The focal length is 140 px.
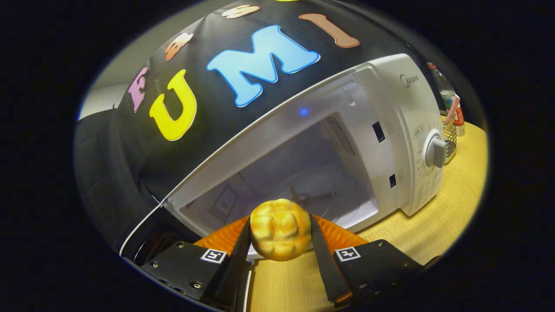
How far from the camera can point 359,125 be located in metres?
0.116

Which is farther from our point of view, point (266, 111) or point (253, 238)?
point (266, 111)

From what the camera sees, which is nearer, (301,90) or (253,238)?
(253,238)

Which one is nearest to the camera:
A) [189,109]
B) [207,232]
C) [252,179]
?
[207,232]

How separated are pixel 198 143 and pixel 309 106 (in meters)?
0.525

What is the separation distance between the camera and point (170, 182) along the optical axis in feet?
1.818

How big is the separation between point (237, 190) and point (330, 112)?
348mm

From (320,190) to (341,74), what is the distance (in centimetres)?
25.5

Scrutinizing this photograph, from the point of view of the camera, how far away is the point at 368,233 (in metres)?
0.167

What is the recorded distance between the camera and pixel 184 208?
0.174 m

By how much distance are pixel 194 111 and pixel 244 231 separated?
0.552 meters

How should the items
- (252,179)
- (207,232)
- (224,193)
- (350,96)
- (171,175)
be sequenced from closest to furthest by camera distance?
1. (350,96)
2. (207,232)
3. (224,193)
4. (252,179)
5. (171,175)

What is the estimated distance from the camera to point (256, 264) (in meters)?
0.219

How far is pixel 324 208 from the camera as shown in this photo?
0.243 meters

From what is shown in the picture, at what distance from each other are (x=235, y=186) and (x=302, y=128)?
321 millimetres

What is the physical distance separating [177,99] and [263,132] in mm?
596

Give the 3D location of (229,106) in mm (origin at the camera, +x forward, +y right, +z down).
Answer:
(447, -185, -224)

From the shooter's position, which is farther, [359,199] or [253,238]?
[359,199]

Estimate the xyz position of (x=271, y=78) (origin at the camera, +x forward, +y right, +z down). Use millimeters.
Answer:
(397, -33, -318)

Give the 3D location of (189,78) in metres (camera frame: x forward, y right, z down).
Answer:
(0.394, -0.385, -0.397)

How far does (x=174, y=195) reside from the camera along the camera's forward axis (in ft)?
0.489

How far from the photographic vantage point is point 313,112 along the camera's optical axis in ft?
0.364

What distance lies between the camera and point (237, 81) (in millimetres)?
407
